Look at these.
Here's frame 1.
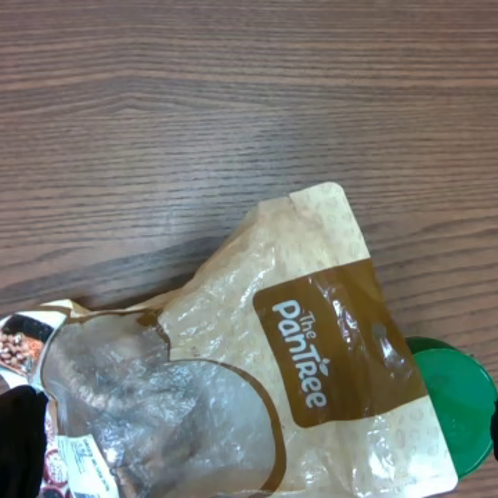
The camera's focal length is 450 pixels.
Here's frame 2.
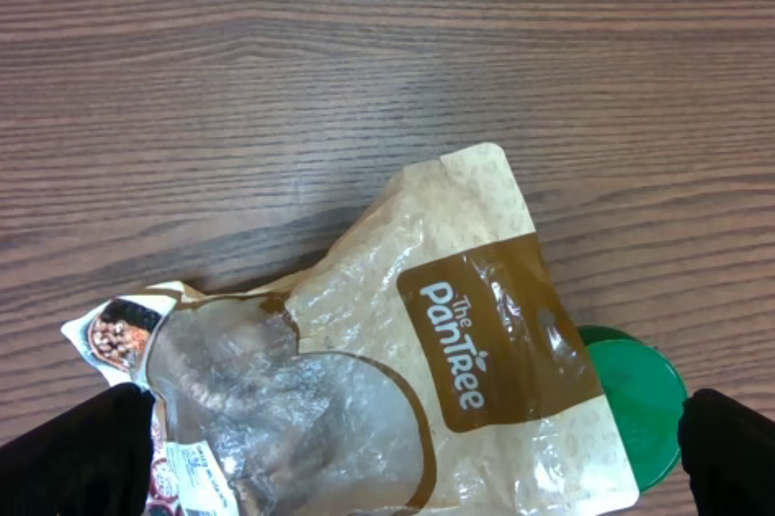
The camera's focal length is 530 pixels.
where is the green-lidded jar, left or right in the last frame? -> Right.
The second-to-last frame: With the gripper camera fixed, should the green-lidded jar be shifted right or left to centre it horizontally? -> Left.
